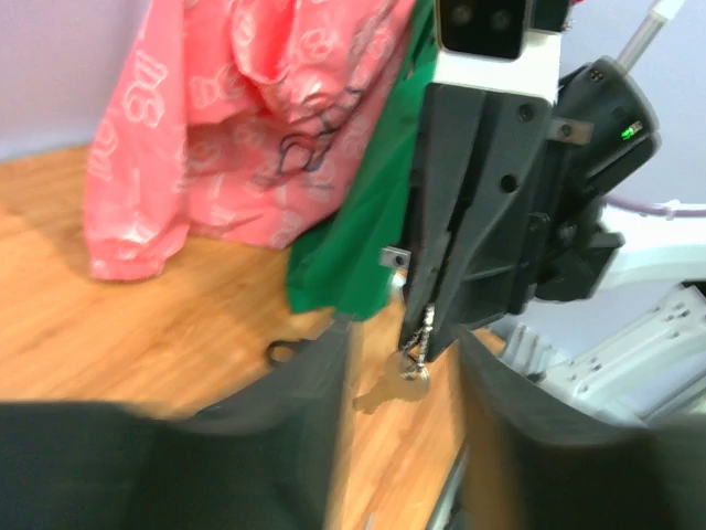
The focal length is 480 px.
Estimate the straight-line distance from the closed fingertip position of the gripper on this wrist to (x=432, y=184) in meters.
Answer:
0.075

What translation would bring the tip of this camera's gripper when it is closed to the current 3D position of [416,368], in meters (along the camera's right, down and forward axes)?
(0.007, 0.016, 0.018)

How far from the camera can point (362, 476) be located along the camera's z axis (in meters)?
0.541

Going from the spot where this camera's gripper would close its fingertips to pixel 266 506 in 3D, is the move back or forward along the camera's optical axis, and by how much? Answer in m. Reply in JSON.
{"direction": "back", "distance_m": 0.086}

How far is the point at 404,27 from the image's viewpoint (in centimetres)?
62.8

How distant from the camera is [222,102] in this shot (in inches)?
21.48

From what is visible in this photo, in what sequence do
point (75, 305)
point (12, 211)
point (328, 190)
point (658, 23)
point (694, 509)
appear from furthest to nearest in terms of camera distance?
point (328, 190)
point (12, 211)
point (75, 305)
point (658, 23)
point (694, 509)

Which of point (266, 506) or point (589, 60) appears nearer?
point (266, 506)

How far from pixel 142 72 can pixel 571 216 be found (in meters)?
0.422

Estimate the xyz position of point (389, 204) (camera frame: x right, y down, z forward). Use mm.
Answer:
(40, -63, 498)

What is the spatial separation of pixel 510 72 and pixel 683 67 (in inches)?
21.88

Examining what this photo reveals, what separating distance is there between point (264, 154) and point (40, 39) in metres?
0.299

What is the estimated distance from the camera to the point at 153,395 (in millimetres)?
522

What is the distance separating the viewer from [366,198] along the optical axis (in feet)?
1.701

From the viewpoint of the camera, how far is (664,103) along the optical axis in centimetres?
61.5

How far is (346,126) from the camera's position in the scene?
73.0 cm

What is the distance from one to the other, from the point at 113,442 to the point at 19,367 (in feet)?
1.825

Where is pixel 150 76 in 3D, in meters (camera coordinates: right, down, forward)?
(-0.195, -0.182, 0.485)

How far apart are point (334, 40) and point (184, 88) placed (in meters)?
0.194

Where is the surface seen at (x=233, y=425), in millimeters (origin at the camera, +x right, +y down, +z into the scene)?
(-16, 22, 65)

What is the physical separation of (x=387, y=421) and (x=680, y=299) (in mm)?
368

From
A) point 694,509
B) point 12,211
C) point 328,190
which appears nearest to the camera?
point 694,509

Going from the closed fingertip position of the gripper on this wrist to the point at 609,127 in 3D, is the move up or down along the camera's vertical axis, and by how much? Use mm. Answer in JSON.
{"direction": "up", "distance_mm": 98}

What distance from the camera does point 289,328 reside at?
65.8 centimetres

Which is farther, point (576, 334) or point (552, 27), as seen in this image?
point (576, 334)

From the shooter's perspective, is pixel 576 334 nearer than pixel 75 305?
No

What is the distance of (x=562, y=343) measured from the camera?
847 millimetres
